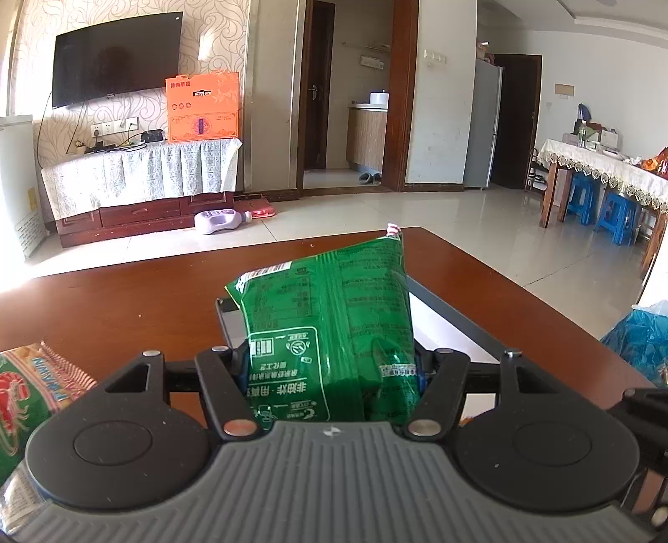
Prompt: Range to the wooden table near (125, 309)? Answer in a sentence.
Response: The wooden table near (125, 309) has a depth from the camera of 27 centimetres.

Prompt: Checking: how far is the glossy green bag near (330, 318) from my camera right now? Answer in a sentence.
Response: The glossy green bag near (330, 318) sits 10 centimetres from the camera.

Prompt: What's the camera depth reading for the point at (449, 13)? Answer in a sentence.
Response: The picture puts the point at (449, 13) at a depth of 213 centimetres.

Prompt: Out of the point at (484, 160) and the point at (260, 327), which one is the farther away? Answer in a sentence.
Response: Looking at the point at (484, 160) and the point at (260, 327), the one further back is the point at (484, 160).

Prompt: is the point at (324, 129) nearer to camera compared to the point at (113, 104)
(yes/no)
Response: no

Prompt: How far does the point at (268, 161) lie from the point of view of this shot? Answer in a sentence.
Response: The depth at the point at (268, 161) is 209 centimetres.

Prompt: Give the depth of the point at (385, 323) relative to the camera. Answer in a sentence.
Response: The point at (385, 323) sits 10 centimetres from the camera.

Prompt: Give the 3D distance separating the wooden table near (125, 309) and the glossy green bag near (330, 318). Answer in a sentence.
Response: Going straight from the wooden table near (125, 309) to the glossy green bag near (330, 318) covers 28 centimetres.

